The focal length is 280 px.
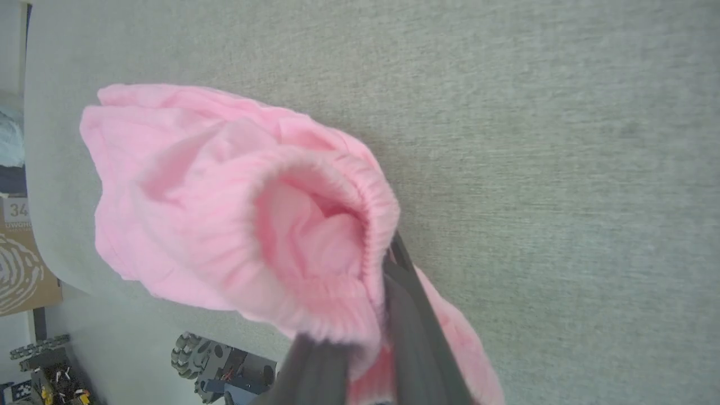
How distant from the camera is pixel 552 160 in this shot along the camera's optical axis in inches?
4.15

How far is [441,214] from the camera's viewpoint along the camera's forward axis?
0.426ft

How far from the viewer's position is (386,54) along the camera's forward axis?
0.413 feet

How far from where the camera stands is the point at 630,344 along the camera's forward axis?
0.350ft

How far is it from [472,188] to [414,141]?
33 mm

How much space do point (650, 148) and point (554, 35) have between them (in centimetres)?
5.3

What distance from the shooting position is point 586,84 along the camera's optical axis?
97 mm

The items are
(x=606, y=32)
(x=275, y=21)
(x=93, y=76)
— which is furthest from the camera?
(x=93, y=76)

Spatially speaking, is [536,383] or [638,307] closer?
[638,307]

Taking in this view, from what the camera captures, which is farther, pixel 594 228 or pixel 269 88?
pixel 269 88

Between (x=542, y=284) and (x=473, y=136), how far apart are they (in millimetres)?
70

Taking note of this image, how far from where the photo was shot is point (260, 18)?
152 millimetres

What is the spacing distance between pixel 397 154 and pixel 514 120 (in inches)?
1.97

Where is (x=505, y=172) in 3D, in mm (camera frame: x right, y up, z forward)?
(61, 11, 114)

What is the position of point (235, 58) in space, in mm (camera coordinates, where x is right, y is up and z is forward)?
(-73, 84, 162)

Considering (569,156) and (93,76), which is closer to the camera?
(569,156)

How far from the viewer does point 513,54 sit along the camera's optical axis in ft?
0.342

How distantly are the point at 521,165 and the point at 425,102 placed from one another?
0.156ft

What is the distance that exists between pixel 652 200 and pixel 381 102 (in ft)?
0.373

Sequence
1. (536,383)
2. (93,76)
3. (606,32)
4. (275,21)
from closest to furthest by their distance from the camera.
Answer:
1. (606,32)
2. (536,383)
3. (275,21)
4. (93,76)

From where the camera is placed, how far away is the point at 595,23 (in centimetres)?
9.2

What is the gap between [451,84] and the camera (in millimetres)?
115

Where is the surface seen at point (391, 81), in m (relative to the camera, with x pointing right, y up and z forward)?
(0.015, 0.055, 0.127)
